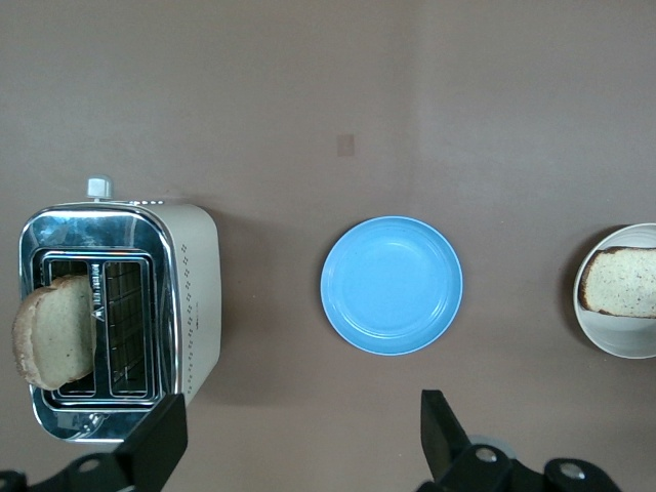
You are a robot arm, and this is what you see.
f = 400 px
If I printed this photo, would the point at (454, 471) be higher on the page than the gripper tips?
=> No.
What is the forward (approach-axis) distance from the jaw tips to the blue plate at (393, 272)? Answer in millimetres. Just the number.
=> 405
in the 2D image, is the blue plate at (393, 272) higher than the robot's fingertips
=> Yes.
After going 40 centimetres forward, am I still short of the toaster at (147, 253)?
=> No.
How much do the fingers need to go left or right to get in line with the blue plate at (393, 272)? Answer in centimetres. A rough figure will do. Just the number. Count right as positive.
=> 10
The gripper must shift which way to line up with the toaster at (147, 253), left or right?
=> left
